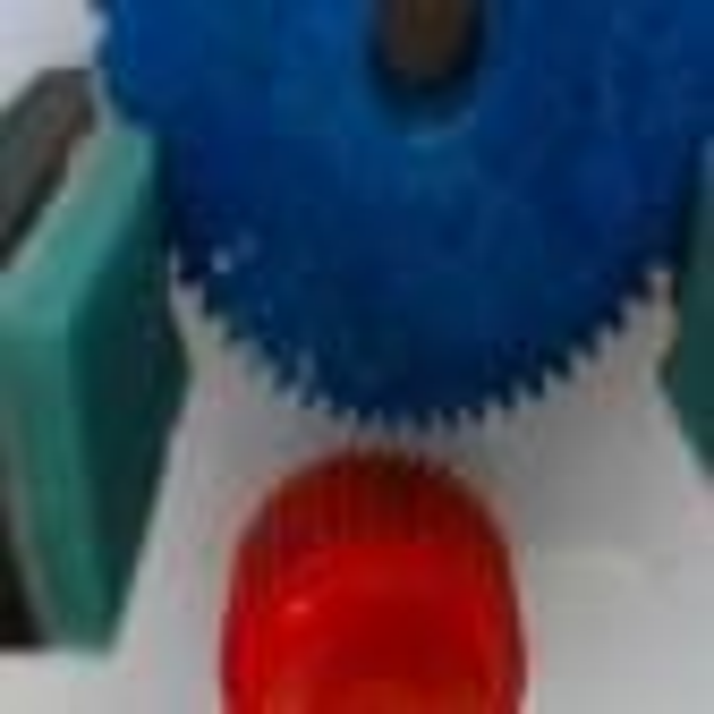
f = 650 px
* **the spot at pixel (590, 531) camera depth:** 28.6 centimeters
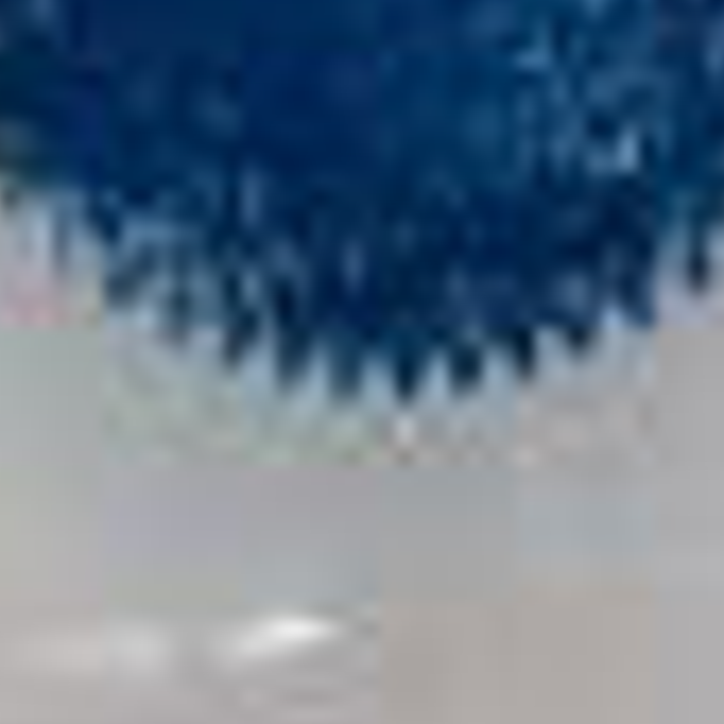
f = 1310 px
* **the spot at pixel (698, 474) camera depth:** 31.9 centimeters
